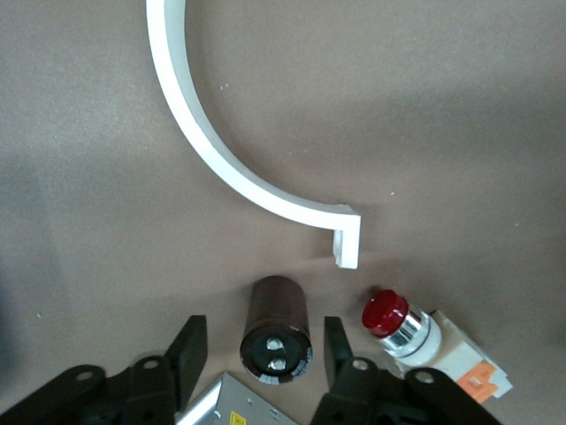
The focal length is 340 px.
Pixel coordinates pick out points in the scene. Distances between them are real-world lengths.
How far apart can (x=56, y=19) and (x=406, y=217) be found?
0.180 metres

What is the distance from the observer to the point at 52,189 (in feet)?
0.546

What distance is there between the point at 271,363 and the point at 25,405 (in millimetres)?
79

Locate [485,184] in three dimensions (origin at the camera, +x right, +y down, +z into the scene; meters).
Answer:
(0.095, -0.015, 0.163)

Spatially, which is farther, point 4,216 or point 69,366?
point 69,366

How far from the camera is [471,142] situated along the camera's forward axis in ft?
0.518

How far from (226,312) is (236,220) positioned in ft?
0.169

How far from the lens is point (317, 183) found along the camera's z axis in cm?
16.4

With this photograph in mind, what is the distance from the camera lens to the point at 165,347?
0.624ft

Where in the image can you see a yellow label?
(237, 416)

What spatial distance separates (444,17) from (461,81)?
0.028 m

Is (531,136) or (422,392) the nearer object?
(422,392)

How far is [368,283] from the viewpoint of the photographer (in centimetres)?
17.7

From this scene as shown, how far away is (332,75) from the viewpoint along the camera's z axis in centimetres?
15.0

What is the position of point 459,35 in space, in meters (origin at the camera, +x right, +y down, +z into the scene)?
(0.074, -0.077, 0.146)

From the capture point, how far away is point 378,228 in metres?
0.169

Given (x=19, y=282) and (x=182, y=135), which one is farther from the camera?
(x=19, y=282)

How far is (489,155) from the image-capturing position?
6.27 inches
